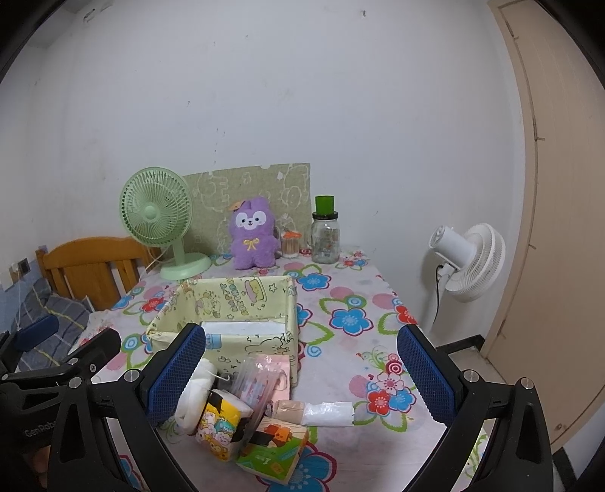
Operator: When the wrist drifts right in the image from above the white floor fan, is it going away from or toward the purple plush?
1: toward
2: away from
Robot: 2
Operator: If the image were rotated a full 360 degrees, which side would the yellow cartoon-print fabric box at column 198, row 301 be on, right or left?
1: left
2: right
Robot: 1
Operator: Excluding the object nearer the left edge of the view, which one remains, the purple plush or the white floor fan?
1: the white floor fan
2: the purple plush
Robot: 1
